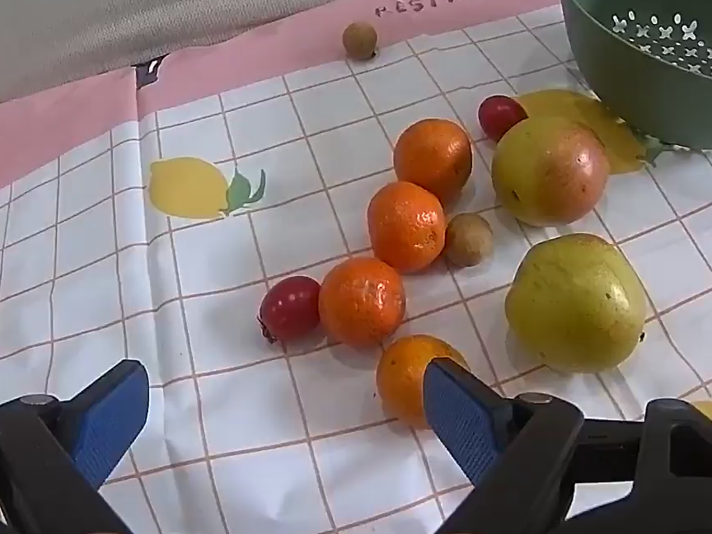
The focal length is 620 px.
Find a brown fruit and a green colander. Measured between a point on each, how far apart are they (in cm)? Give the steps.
Brown fruit: pixel (467, 233), depth ≈ 31.1 cm
Green colander: pixel (695, 44), depth ≈ 39.0 cm
Offset across the image ≈ 27.0 cm
Depth offset = 39.0 − 31.1 = 7.9 cm
Total distance = √(offset across the image² + depth offset²) = √(27.0² + 7.9²) = 28.1 cm
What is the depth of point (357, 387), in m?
0.295
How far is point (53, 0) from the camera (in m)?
0.497
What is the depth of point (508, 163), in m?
0.306
